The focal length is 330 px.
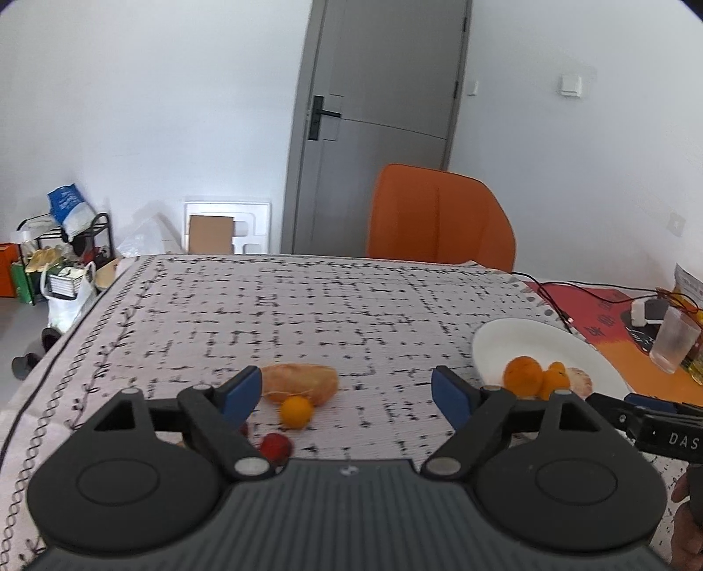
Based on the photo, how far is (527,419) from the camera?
0.08 metres

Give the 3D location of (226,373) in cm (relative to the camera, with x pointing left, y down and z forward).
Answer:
(10.7, 6.9, 26.5)

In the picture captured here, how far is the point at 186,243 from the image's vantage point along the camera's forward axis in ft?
5.13

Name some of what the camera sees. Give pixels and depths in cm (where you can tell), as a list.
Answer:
- ribbed clear glass (672,345)
- small red berry-like fruit (276,446): 19.5 cm
- orange padded chair (440,215): 85.7 cm
- table (308,308): 38.7 cm
- peeled pale-orange citrus segment (301,382): 24.5 cm
- cluttered black rack (66,246)

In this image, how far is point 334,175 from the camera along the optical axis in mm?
1622

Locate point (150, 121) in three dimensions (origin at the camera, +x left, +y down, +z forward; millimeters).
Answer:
(1014, -879, 1278)

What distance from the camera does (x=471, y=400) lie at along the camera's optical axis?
10.3 centimetres

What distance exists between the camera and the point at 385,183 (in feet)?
2.46

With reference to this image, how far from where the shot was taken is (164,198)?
58.37 inches

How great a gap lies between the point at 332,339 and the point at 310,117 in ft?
4.79

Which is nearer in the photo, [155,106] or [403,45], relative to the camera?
[155,106]

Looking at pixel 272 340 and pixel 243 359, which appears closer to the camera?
pixel 243 359

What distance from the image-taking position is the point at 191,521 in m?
0.04

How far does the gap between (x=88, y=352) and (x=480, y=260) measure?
0.91m

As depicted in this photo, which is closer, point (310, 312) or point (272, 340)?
point (272, 340)

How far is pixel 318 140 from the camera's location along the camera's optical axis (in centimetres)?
152.1

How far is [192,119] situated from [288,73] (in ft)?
1.74

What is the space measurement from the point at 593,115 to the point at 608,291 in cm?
61.7
